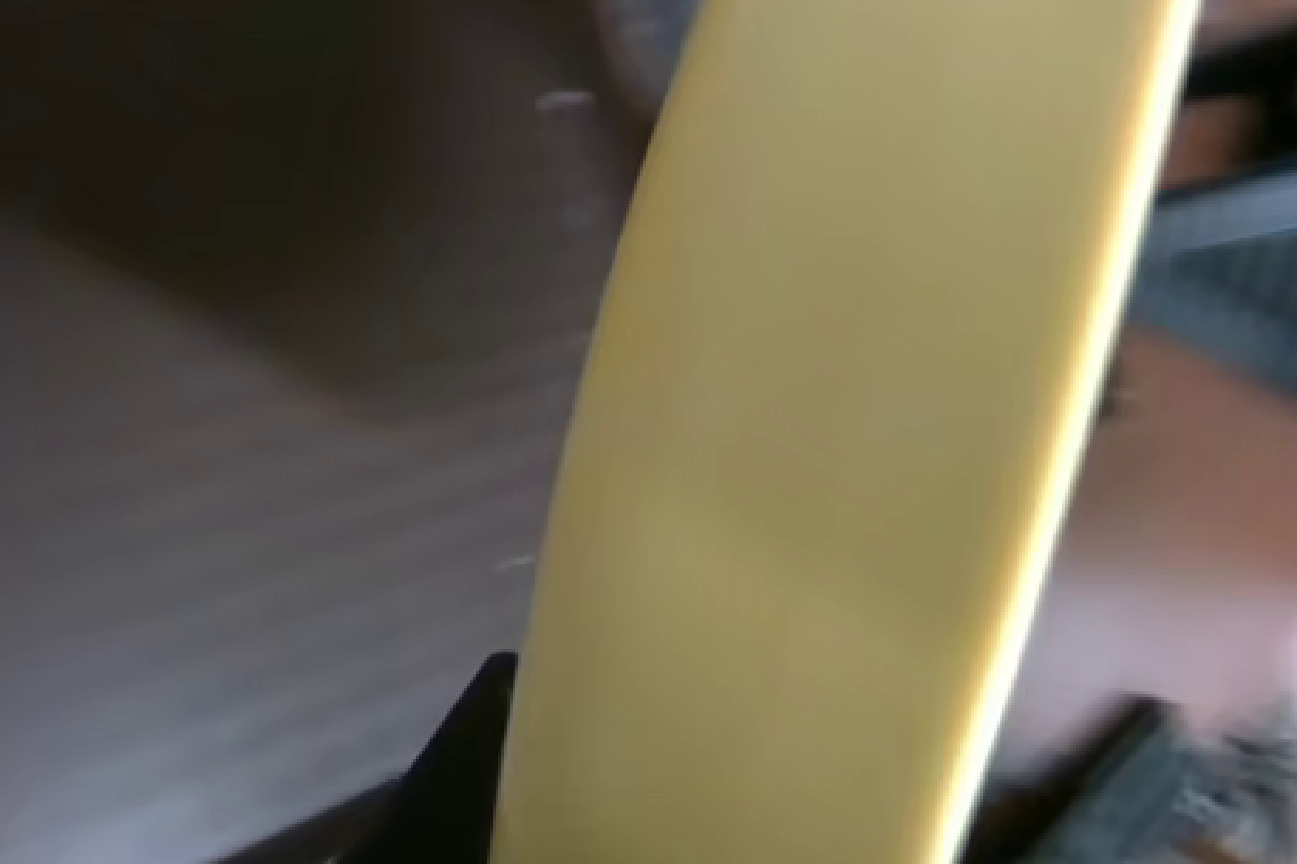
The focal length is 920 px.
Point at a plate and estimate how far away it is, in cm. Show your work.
Location: (865, 440)
Opposite edges: (603, 313), (1084, 444)
Size in the image = sqrt((1084 - 603)^2 + (444 - 313)^2) = 499 px
True size: about 3.2 cm
Depth = focal length * true size / size in the image = 920 * 3.2 / 499 = 5.9 cm
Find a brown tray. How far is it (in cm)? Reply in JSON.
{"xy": [100, 440], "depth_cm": 27.6}
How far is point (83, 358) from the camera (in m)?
0.276
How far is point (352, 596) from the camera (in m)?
0.309
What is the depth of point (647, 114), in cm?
39.8
